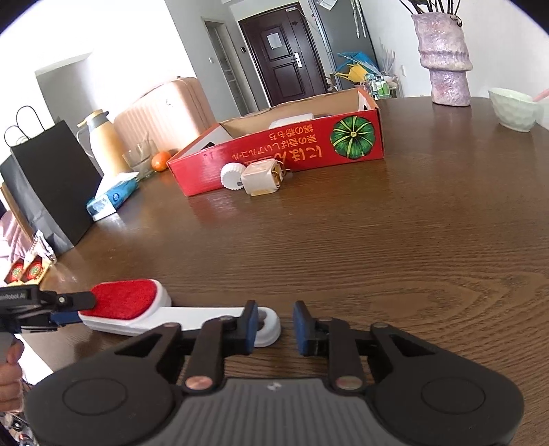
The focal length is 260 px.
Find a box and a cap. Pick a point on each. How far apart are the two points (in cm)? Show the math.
Box: at (285, 151), depth: about 32.3 cm
Cap: at (232, 176), depth: about 34.5 cm
Difference in the image plane: about 7.8 cm
Depth difference = 34.5 - 32.3 = 2.2 cm
Distance = sqrt(difference in the image plane^2 + depth difference^2) = sqrt(7.8^2 + 2.2^2) = 8.1 cm
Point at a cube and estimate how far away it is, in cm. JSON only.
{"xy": [261, 179], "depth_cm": 31.0}
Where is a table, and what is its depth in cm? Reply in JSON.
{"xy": [395, 233], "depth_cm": 19.8}
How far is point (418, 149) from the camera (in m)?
0.298
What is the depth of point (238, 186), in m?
0.356
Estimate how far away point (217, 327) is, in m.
0.089
